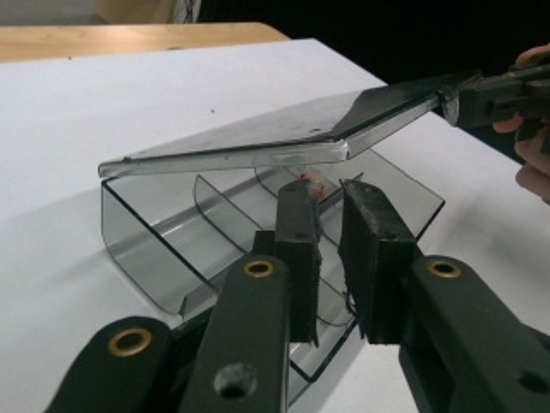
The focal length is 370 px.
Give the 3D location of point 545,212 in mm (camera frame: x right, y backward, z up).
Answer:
(304, -405, -7)

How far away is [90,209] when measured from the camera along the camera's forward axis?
8.32 inches

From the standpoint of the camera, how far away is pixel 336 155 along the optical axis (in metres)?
0.102

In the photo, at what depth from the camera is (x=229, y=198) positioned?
256 millimetres

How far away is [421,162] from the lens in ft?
1.303

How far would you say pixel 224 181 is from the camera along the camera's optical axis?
0.867 ft

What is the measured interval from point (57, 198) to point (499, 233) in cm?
35.7

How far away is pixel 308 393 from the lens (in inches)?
6.85

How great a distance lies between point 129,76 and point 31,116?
100 millimetres

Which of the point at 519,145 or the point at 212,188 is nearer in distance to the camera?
the point at 212,188

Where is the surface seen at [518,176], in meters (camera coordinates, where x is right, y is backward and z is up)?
(0.194, -0.288, 0.024)

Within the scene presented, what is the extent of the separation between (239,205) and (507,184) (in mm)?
344

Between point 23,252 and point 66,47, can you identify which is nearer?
point 23,252

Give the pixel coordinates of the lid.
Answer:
[267,133]

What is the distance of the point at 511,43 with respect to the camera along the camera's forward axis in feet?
2.667

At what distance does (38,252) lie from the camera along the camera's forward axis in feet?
0.598

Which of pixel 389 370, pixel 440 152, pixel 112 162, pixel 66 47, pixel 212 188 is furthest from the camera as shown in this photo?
pixel 440 152

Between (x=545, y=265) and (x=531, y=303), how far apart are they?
6.7cm
